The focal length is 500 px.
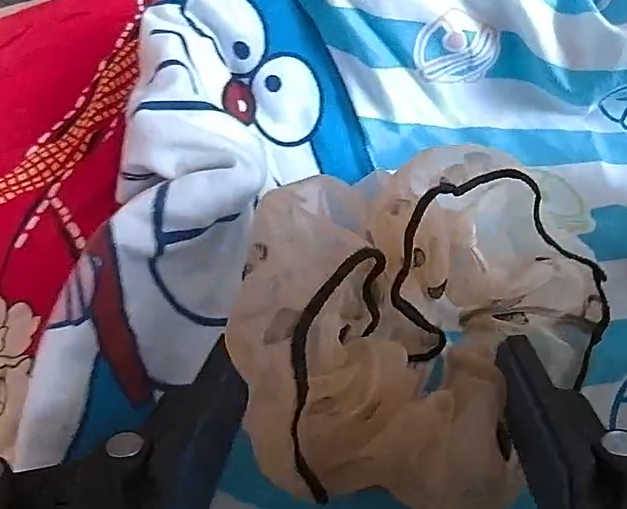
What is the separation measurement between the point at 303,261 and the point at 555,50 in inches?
5.27

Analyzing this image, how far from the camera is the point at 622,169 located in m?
0.17

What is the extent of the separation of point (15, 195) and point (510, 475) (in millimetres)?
213

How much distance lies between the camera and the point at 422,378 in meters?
0.10

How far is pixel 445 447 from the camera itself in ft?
0.32

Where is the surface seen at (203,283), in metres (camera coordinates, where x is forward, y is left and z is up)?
(0.146, 0.033, -0.009)

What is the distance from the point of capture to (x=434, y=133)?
0.19m

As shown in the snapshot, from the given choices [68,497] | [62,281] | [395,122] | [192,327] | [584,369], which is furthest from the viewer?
[395,122]

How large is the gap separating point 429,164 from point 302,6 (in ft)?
0.29

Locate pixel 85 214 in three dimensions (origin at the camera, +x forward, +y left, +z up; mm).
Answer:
(184, 91, 14)

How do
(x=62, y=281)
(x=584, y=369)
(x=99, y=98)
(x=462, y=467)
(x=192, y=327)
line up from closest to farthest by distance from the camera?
(x=462, y=467), (x=584, y=369), (x=192, y=327), (x=62, y=281), (x=99, y=98)

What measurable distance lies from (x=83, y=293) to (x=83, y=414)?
2.9 cm

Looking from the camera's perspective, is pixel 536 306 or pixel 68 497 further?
pixel 536 306

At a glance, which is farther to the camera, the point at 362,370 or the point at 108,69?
the point at 108,69

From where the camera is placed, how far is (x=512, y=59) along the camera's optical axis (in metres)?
0.17

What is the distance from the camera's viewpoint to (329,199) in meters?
0.12

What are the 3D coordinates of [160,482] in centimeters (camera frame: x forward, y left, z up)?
(7.3, 2.6, -3.7)

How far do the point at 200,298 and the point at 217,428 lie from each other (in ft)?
0.21

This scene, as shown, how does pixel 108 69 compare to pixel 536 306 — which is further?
pixel 108 69

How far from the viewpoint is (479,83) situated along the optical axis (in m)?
0.18

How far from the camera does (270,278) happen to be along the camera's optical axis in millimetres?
109

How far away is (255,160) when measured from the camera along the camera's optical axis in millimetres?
139

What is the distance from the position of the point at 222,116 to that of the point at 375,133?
0.236ft
